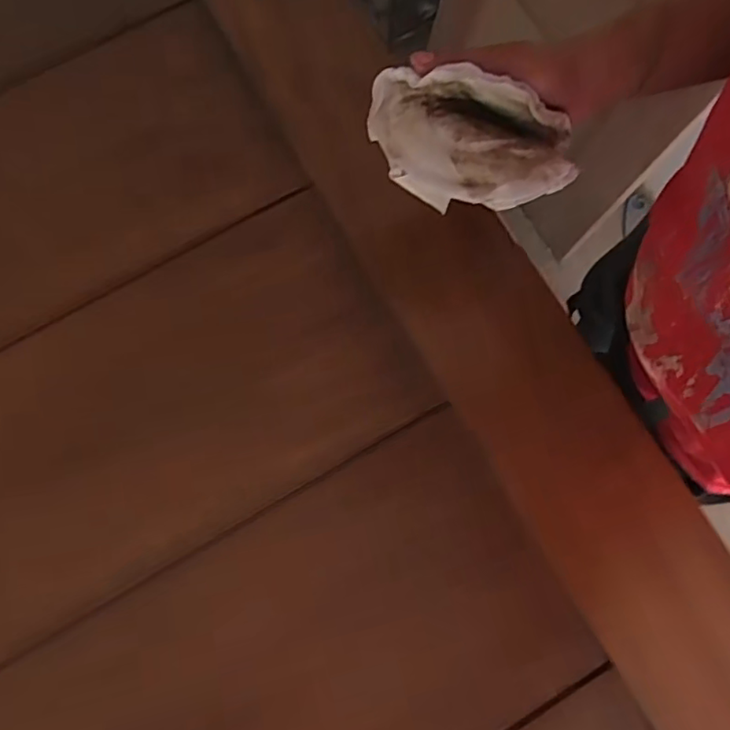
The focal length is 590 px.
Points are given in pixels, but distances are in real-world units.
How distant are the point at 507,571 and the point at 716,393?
239 mm

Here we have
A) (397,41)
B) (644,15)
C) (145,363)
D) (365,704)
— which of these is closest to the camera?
(644,15)

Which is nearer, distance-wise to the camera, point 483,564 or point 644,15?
point 644,15

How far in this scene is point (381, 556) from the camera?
53.0 centimetres

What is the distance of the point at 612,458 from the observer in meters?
0.535

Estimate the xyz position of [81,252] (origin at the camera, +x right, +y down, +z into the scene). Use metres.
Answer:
(-0.282, -0.112, 0.587)

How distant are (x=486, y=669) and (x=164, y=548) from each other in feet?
0.971

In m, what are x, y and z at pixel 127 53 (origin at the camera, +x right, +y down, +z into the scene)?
(-0.247, -0.324, 0.614)

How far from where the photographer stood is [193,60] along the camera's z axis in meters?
0.611

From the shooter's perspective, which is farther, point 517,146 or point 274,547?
point 274,547

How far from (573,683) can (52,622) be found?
0.446 meters

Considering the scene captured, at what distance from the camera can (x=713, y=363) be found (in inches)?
15.74

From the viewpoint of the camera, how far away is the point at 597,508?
53.2cm

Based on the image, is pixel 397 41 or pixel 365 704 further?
pixel 397 41

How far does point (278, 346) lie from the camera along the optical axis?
56.7 centimetres

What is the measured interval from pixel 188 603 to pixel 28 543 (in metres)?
0.147

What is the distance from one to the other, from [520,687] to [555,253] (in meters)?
1.193

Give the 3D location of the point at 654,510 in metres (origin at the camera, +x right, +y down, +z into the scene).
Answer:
(0.255, 0.129, 0.520)

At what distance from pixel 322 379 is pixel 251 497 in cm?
12.6

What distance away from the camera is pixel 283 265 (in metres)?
0.585

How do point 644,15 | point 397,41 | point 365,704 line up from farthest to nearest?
1. point 397,41
2. point 365,704
3. point 644,15

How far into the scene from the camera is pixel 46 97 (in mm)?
601

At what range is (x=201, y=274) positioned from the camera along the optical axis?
1.895ft
